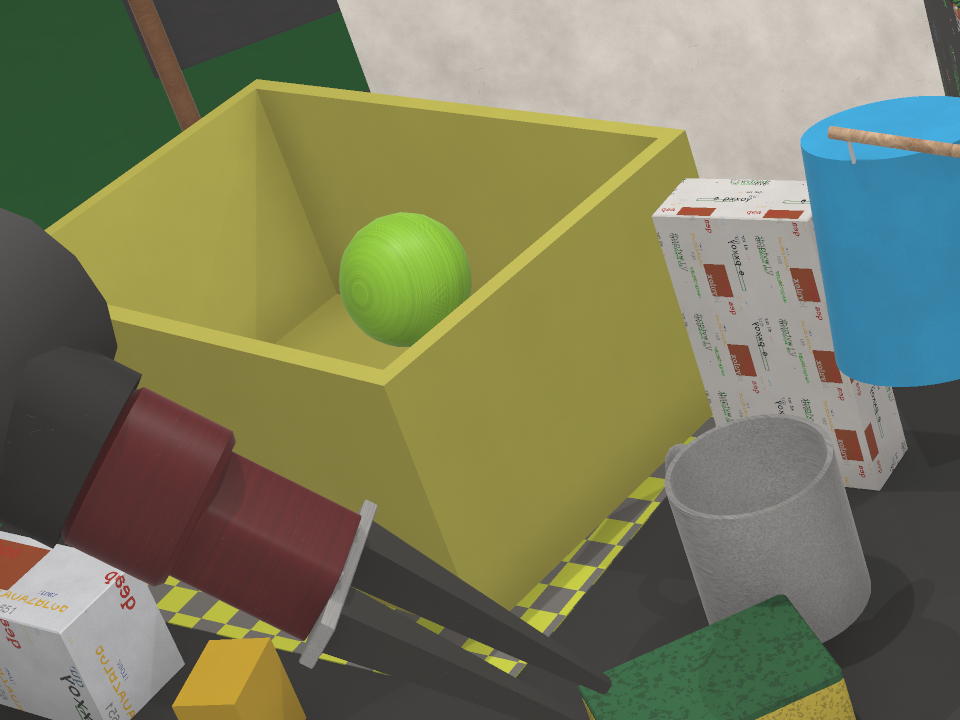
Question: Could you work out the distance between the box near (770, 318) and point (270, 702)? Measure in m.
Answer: Looks like 0.33m.

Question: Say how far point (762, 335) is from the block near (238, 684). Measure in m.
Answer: ~0.33m

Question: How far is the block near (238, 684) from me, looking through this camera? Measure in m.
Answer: The block near (238, 684) sits about 1.21m away.

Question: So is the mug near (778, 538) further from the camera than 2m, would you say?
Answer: Nope.

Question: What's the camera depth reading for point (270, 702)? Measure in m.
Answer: I'd estimate 1.23m.

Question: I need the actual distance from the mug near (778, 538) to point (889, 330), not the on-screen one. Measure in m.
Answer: roughly 0.14m

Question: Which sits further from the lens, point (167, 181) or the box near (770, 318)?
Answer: point (167, 181)

